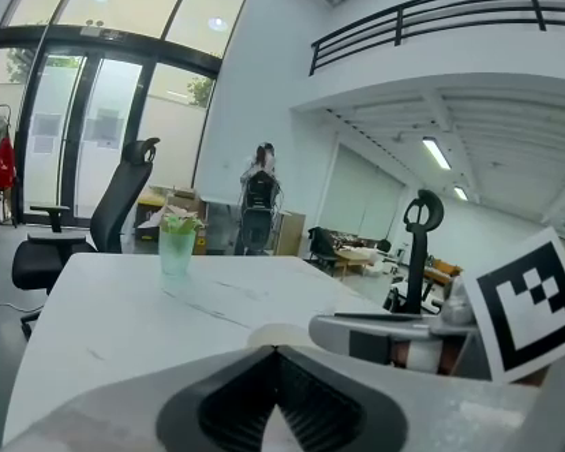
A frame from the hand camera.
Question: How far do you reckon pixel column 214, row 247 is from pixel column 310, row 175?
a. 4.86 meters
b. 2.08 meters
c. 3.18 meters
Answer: b.

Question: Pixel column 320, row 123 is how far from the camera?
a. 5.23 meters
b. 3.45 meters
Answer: b.

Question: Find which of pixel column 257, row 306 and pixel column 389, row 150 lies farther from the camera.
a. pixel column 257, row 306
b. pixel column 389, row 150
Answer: b.

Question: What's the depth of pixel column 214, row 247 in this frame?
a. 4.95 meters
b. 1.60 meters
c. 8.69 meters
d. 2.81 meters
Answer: d.

